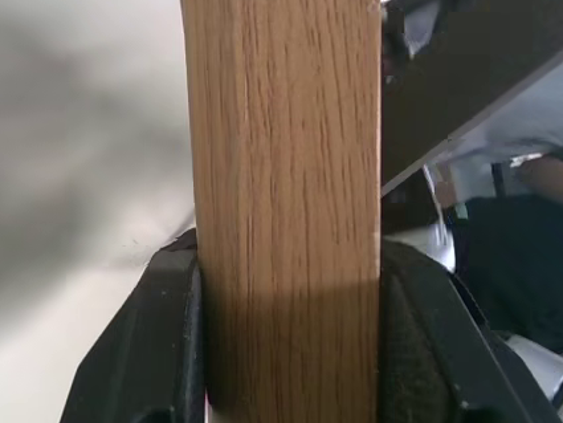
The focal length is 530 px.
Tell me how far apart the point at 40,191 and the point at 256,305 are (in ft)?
0.627

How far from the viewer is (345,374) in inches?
3.14

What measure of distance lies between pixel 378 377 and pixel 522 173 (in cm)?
106.9

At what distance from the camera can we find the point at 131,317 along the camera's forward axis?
0.225ft

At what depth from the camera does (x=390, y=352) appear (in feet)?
0.253

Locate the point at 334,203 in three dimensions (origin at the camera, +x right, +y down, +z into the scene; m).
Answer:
(0.007, -0.001, 0.077)

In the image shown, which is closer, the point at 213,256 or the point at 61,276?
the point at 213,256

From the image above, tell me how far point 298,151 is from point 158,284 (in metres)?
0.028

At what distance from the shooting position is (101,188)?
10.89 inches

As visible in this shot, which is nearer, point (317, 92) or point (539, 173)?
point (317, 92)

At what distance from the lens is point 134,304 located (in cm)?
7.1

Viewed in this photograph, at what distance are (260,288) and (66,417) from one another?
3.1 cm

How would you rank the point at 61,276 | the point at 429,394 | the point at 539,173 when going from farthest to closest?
the point at 539,173
the point at 61,276
the point at 429,394

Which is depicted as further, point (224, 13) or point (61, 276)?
point (61, 276)

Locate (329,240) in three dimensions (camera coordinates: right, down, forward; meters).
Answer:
(0.007, 0.004, 0.077)

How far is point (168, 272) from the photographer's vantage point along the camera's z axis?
0.079 metres

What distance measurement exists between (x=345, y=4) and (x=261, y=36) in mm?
13

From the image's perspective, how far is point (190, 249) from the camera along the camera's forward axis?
3.50 inches

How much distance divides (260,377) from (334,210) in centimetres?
2.7

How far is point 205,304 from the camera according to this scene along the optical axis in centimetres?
8.2

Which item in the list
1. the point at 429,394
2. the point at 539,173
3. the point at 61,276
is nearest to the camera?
the point at 429,394

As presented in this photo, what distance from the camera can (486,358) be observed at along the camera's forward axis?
0.064 meters

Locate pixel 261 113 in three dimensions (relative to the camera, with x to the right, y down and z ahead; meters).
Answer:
(-0.003, -0.014, 0.075)
